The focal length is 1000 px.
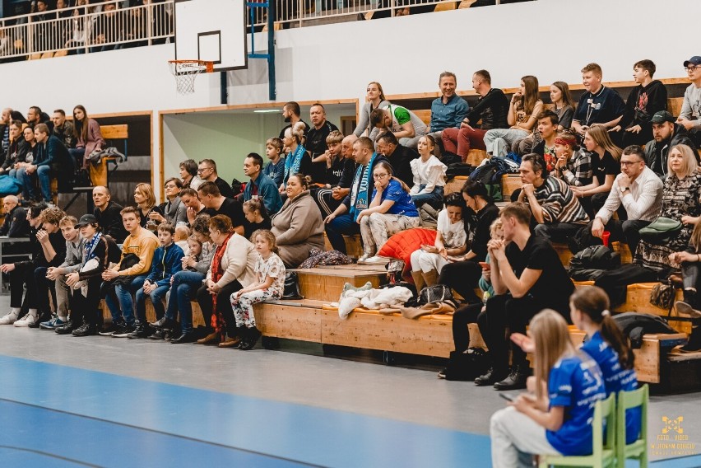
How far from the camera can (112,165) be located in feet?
61.9

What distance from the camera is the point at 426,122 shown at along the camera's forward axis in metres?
13.2

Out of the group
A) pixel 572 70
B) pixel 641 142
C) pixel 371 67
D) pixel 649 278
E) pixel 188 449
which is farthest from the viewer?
pixel 371 67

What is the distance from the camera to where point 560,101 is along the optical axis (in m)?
10.8

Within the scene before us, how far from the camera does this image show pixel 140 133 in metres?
18.1

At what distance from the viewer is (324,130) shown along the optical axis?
12.7m

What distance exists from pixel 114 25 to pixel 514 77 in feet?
27.3

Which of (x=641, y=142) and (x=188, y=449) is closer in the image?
(x=188, y=449)

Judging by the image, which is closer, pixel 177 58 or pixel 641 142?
pixel 641 142

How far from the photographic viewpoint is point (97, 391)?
26.3 ft

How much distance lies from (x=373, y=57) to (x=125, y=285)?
5045mm

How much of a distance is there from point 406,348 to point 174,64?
877 cm

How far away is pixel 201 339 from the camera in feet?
34.3

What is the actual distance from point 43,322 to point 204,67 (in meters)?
5.12

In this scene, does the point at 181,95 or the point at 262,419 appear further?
the point at 181,95

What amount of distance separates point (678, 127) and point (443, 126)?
10.7 ft

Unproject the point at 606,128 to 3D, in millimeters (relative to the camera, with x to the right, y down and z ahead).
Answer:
(2538, -1039, 9891)

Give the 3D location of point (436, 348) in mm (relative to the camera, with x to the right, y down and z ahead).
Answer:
(743, 992, 8633)

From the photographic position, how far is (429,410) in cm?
712

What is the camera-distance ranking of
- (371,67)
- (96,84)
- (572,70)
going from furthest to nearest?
(96,84) → (371,67) → (572,70)

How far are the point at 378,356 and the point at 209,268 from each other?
2.10 metres

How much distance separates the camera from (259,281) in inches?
401

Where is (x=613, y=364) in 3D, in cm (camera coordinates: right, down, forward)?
(123, 61, 466)
